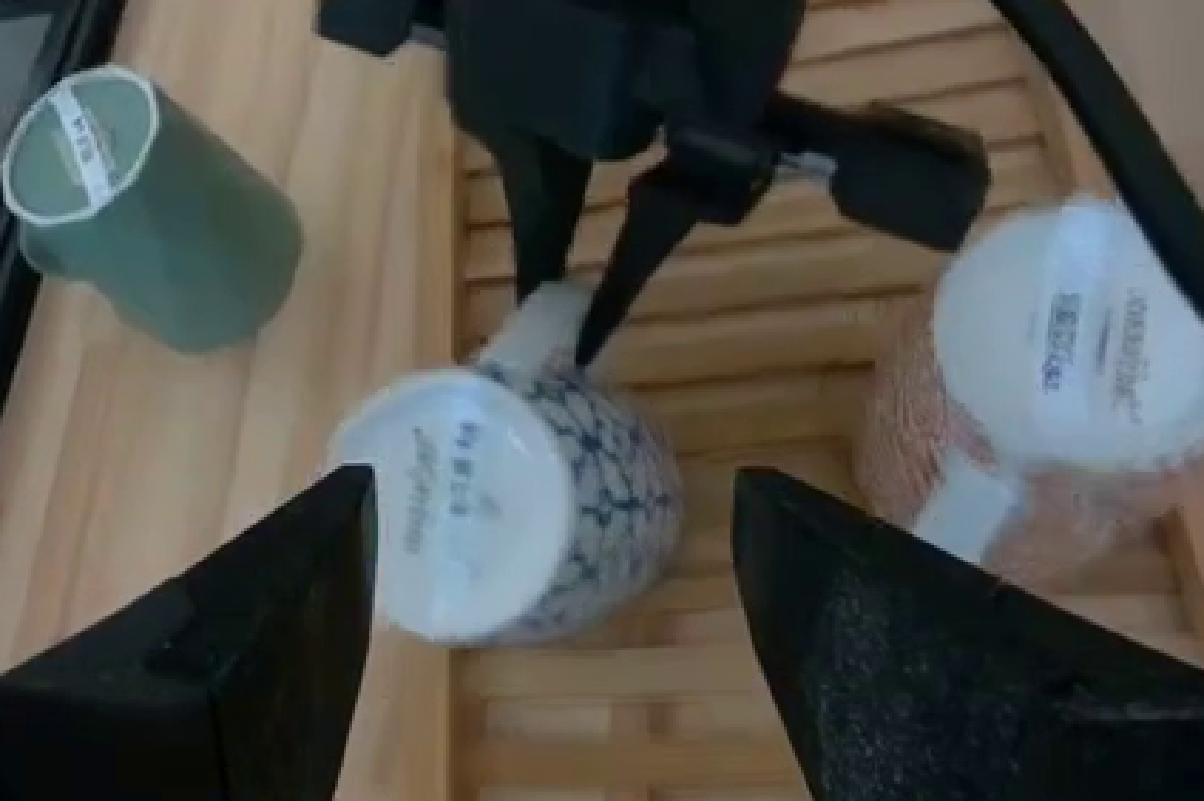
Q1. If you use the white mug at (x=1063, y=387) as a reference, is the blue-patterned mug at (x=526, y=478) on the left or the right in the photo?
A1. left

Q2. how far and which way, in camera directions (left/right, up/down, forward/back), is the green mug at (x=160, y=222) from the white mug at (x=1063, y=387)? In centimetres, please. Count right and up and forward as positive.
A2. -25.7, 5.8, 13.9

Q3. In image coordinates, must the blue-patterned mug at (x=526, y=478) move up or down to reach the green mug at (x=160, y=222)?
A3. up

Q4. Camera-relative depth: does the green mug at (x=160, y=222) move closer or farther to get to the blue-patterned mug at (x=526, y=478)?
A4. closer

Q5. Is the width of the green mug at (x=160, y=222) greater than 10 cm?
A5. No.

